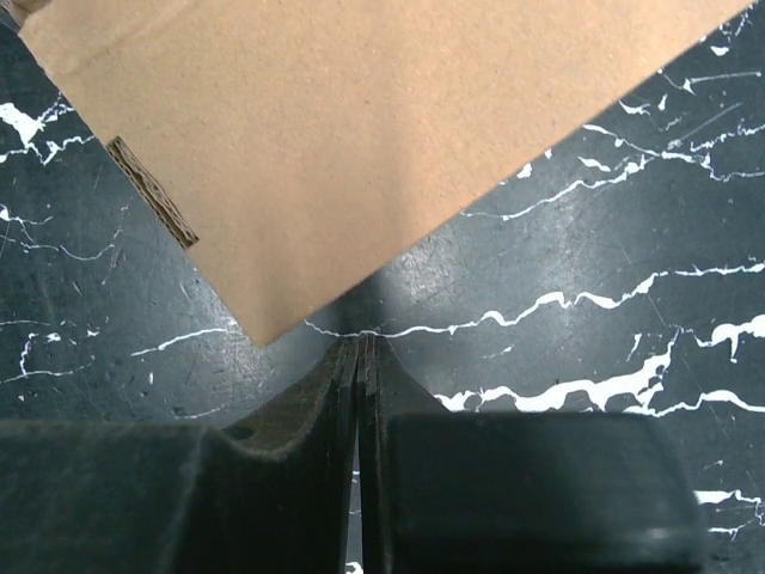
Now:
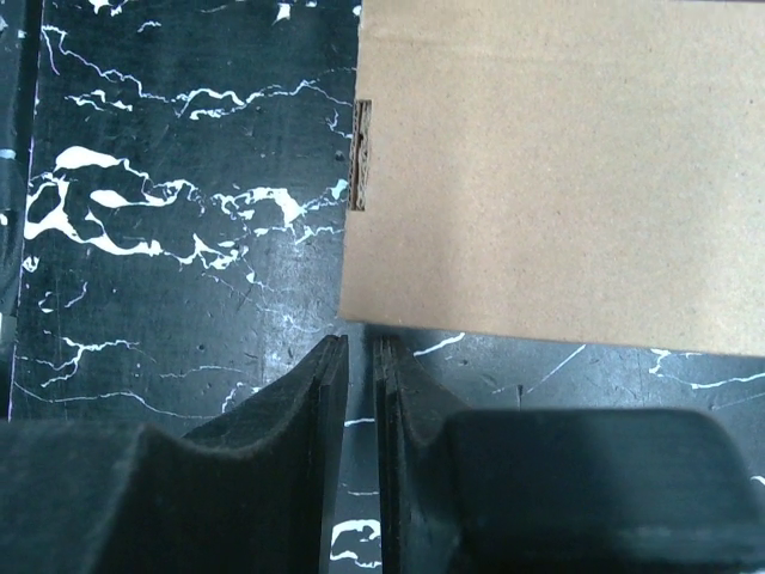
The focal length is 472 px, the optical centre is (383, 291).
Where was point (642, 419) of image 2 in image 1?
on the gripper
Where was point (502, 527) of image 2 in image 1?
on the gripper
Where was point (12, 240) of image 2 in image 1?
out of view
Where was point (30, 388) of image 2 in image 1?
out of view
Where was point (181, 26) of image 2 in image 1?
out of view
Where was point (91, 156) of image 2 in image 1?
out of view
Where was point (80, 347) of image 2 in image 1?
out of view
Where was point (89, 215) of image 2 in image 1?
out of view
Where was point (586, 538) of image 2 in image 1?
on the gripper
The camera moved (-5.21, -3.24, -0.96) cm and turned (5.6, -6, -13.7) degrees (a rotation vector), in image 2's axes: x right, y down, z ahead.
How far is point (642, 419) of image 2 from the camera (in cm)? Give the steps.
Match in image 1: it moves with the camera, so can't triangulate
Depth by eye ~ 3.6 cm
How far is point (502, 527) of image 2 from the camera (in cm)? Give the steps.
Match in image 1: it moves with the camera, so can't triangulate
Depth by eye ~ 3.1 cm
